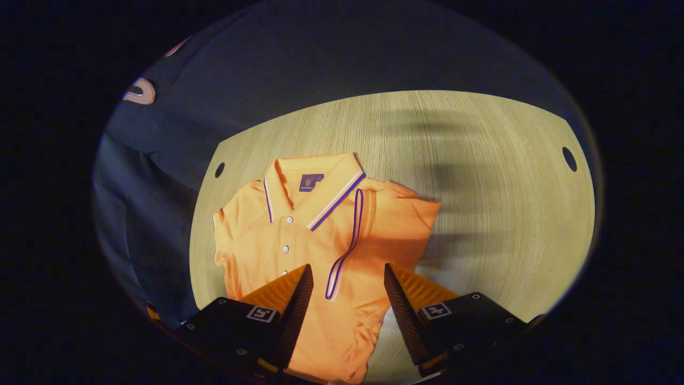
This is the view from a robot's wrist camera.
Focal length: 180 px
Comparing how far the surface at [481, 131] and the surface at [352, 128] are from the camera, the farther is the surface at [352, 128].
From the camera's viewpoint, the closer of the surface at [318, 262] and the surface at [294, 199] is the surface at [318, 262].
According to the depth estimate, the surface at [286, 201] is 24.5 cm from the camera.
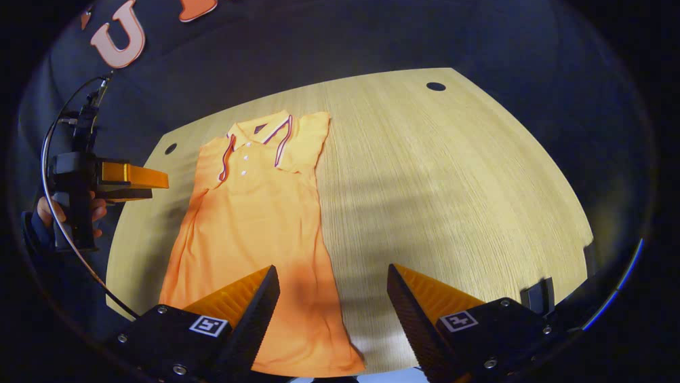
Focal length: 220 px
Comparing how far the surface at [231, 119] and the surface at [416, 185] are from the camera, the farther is the surface at [231, 119].
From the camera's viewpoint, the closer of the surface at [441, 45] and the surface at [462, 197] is the surface at [462, 197].
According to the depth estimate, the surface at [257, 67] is 48.8 cm from the camera.
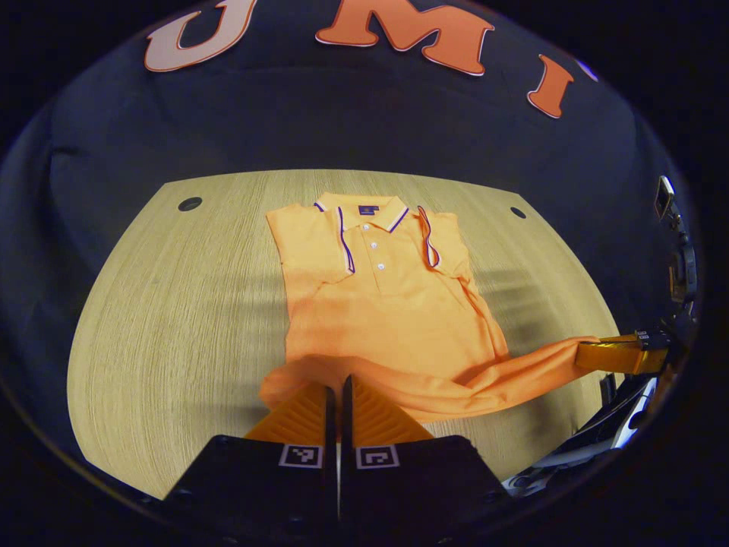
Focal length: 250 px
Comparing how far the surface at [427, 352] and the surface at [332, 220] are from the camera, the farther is the surface at [332, 220].
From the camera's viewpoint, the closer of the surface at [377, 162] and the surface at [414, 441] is the surface at [414, 441].
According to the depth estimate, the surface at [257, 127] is 41.5 cm from the camera.
